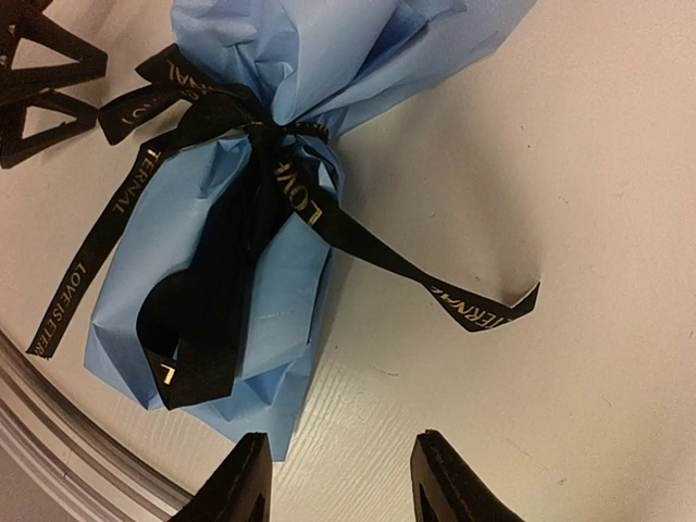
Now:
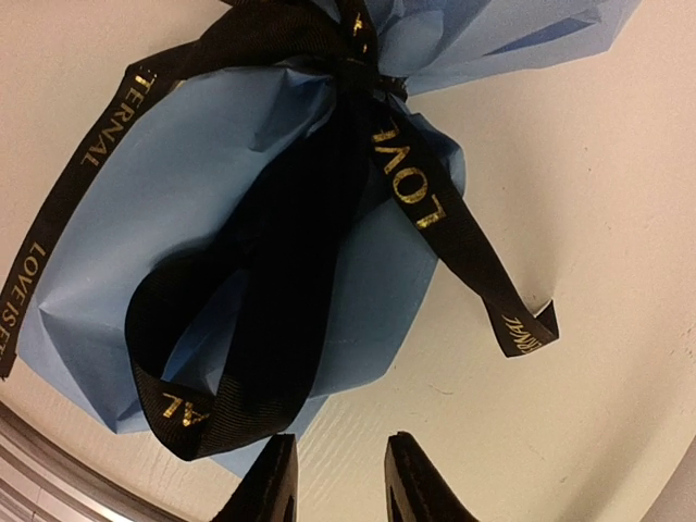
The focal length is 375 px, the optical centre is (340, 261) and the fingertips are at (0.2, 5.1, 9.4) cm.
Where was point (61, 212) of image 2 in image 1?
[101, 247]
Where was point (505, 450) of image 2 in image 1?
[475, 440]
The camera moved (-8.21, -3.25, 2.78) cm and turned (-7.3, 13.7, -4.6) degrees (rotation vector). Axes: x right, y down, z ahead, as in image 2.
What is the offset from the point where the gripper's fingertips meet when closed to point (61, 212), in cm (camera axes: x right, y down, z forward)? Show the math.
Same point in image 1: (101, 247)
Lens distortion: too large to triangulate
Depth ~ 14.6 cm
Right of the camera ~ -13.5 cm
Down from the camera ~ -2.4 cm
Offset = (right, down, depth) - fingertips = (-13.5, -2.4, 14.6) - (0.2, 5.1, 9.4) = (-13.7, -7.5, 5.2) cm
If I closed now, would that point be between the fingertips? no
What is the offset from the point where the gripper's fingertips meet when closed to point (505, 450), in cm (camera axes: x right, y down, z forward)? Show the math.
Same point in image 1: (475, 440)
Lens distortion: too large to triangulate
Depth ~ 20.3 cm
Right of the camera ~ 10.5 cm
Down from the camera ~ 12.1 cm
Offset = (right, down, depth) - fingertips = (10.5, 12.1, 20.3) - (0.2, 5.1, 9.4) = (10.3, 7.0, 10.9) cm
If I closed now, would that point be between the fingertips? no
